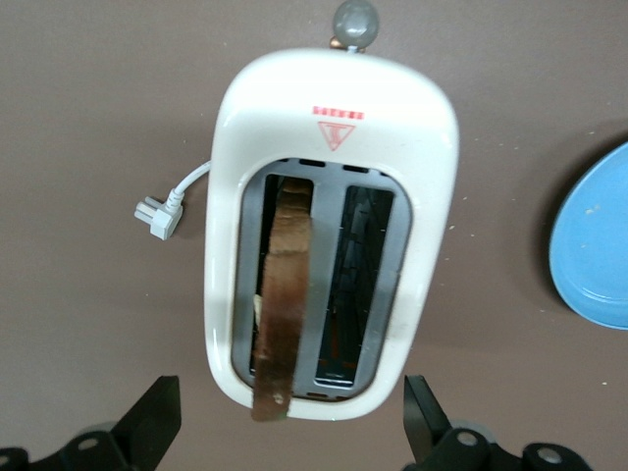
the toasted brown bread slice length estimate (cm) = 12
the toasted brown bread slice est. width (cm) = 2
